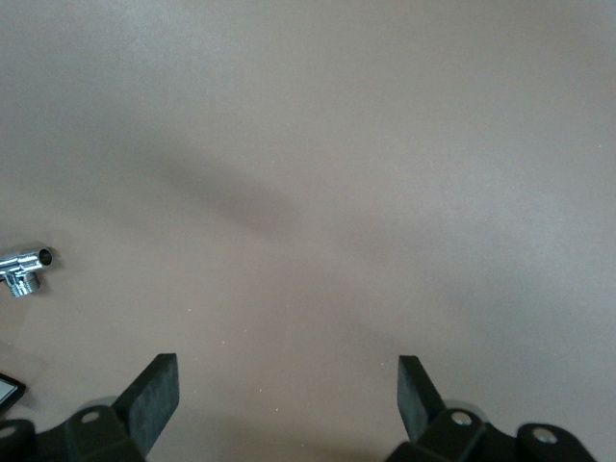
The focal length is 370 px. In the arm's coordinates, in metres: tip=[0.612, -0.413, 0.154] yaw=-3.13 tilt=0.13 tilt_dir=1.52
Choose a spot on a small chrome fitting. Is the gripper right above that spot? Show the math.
Small chrome fitting: at (17, 267)
Going straight down, the gripper lands at: (300, 268)
Error right in the picture ≈ -0.231 m
Error up in the picture ≈ 0.009 m
Picture right, in the arm's axes = (cos(yaw), sin(yaw)) = (cos(-3.13), sin(-3.13)) = (-1.000, -0.012)
Picture up, in the arm's axes = (-sin(yaw), cos(yaw)) = (0.012, -1.000)
Move = error right × picture right + error up × picture up = -0.231 × (-1.000, -0.012) + 0.009 × (0.012, -1.000) = (0.231, -0.006) m
Target = tip + move = (0.612, -0.413) + (0.231, -0.006) = (0.843, -0.419) m
Distance to move = √(0.231² + (-0.006)²) = 0.231 m
Lined up (within 0.02 m)? 0.231 ≥ 0.02, so no
